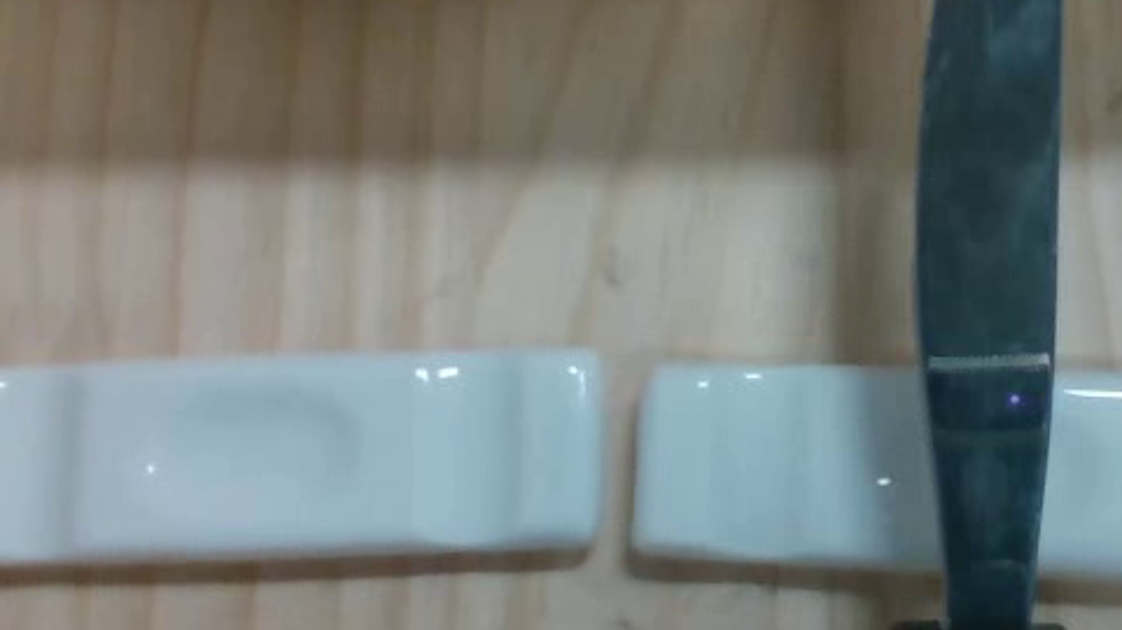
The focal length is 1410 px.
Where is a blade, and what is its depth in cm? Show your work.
Pixel: (992, 80)
Opposite edges: (917, 285), (1055, 289)
Span in pixels = sqrt((1055 - 917)^2 + (289 - 285)^2) = 138 px
Actual span ≈ 1.7 cm
Depth = focal length * actual span / span in pixels = 1410 * 1.7 / 138 = 17.4 cm
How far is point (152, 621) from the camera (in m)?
0.242
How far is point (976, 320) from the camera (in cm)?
17.8
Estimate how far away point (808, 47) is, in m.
0.254
